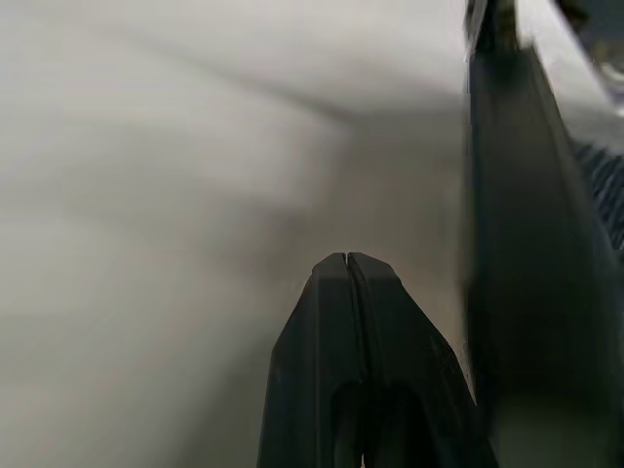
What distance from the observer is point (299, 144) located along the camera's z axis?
6.62 inches

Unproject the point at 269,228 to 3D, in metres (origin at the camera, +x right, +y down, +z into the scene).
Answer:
(-0.015, -0.002, 0.136)

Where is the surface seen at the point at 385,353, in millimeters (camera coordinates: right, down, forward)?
(12, 19, 61)

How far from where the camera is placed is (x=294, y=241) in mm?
135

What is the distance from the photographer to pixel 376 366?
60mm

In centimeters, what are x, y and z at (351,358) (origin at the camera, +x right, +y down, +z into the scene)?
(0.6, 1.9, 6.0)

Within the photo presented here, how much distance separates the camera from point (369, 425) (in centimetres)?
6.0

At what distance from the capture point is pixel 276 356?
6.5 cm

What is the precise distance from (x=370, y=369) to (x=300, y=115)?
14.5 centimetres

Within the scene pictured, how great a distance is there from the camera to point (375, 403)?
59 millimetres

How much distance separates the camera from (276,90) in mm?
189

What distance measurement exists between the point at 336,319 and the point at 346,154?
11.7 cm

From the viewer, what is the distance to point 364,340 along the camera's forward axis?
0.062 meters

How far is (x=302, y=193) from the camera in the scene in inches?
5.94

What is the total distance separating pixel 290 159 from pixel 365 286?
0.100 meters
